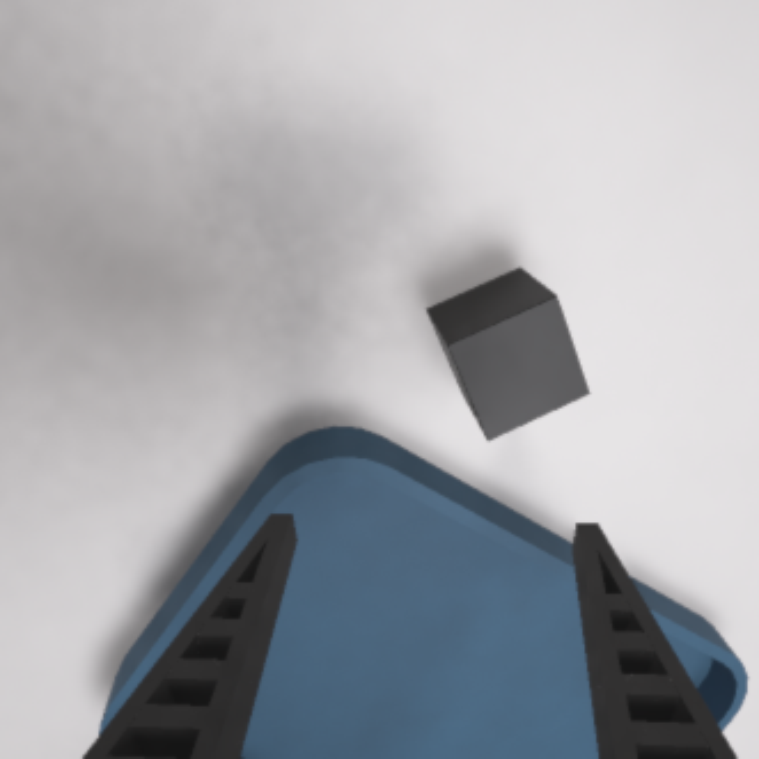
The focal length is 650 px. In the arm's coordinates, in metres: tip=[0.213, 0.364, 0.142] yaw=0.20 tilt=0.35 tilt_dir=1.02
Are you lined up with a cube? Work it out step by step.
Cube: pixel (510, 351)
Spot straight below the gripper: (394, 401)
Gap right in the image: about 0.027 m
Gap up in the image: about 0.027 m
Image right, in the arm's axes = (cos(yaw), sin(yaw)) = (cos(0.20), sin(0.20)) = (0.980, 0.199)
Image up, in the arm's axes = (-sin(yaw), cos(yaw)) = (-0.199, 0.980)
Move = gap right * image right + gap up * image up = 0.027 * (0.980, 0.199) + 0.027 * (-0.199, 0.980) = (0.021, 0.032) m
New position = tip + move = (0.213, 0.364) + (0.021, 0.032) = (0.234, 0.396) m
Length of the move = sqrt(0.021^2 + 0.032^2) = 0.038 m
Lined up (within 0.02 m)? 0.038 >= 0.02, so no
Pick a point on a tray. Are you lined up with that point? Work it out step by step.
Tray: pixel (416, 617)
Spot straight below the gripper: (394, 401)
Gap right in the image: about 0.007 m
Gap up in the image: about -0.083 m
Image right, in the arm's axes = (cos(yaw), sin(yaw)) = (cos(0.20), sin(0.20)) = (0.980, 0.199)
Image up, in the arm's axes = (-sin(yaw), cos(yaw)) = (-0.199, 0.980)
Move = gap right * image right + gap up * image up = 0.007 * (0.980, 0.199) + (-0.083) * (-0.199, 0.980) = (0.023, -0.080) m
New position = tip + move = (0.213, 0.364) + (0.023, -0.080) = (0.236, 0.284) m
Length of the move = sqrt(0.023^2 + (-0.080)^2) = 0.083 m
Lined up (within 0.02 m)? 0.083 >= 0.02, so no
